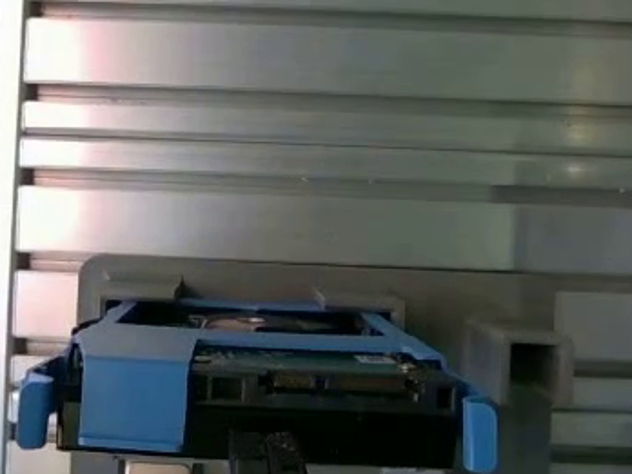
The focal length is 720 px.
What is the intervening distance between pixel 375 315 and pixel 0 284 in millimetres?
171

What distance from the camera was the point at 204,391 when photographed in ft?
0.597

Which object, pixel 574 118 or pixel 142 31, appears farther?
pixel 574 118

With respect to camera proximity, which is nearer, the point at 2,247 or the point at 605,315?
the point at 2,247

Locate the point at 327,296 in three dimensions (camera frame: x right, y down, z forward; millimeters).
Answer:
(4, 25, 307)

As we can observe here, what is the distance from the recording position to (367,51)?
33.3 cm

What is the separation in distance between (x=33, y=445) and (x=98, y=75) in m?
0.202

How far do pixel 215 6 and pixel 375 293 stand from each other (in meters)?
0.151

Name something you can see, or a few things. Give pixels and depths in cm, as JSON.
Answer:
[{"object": "disk", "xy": [251, 391], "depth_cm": 18.2}]

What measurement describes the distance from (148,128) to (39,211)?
0.210 ft

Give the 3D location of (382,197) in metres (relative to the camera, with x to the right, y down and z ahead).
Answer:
(0.030, -0.019, 0.338)

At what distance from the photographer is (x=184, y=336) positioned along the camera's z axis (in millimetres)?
212

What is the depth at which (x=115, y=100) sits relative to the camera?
0.324 m

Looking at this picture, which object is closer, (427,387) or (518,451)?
(427,387)

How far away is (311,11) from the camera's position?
0.330 metres

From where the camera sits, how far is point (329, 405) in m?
0.184

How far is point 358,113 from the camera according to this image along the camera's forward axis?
33.5cm

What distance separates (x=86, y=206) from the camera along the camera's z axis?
32.3 cm
